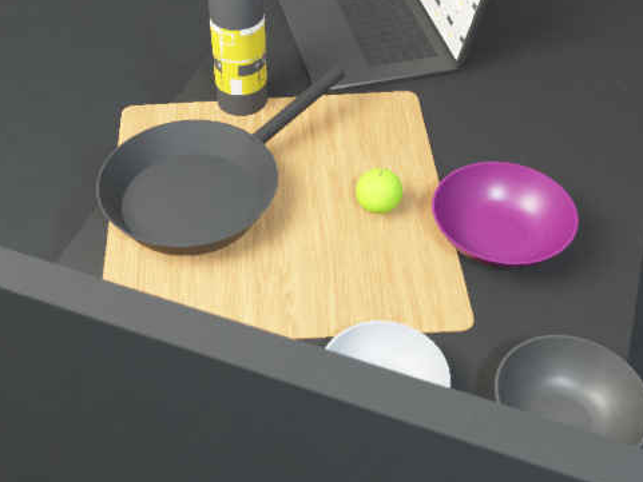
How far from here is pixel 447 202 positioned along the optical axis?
110.4 centimetres

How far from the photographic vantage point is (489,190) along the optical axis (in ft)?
3.710

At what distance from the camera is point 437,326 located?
1.006 m

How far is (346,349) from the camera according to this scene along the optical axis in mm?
960

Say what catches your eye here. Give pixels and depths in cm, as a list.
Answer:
- bowl (576,387): 94.8 cm
- laptop (396,6): 143.2 cm
- bottle (237,27): 113.9 cm

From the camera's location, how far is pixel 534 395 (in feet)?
3.094

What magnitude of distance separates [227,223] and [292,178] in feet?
0.401

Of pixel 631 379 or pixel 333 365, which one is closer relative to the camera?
pixel 333 365

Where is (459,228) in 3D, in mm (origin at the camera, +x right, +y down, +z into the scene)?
(175, -15, 1102)

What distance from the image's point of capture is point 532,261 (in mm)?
1011

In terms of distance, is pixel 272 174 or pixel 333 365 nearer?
pixel 333 365

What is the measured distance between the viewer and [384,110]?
4.158 ft

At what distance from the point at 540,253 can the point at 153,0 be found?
1.908 m

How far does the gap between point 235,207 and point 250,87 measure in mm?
203

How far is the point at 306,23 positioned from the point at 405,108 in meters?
0.256

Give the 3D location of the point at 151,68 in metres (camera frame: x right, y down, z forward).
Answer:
(-0.485, -0.494, 2.386)

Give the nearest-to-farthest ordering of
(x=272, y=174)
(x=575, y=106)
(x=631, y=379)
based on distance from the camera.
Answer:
(x=631, y=379), (x=272, y=174), (x=575, y=106)

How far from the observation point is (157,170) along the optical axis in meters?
1.169
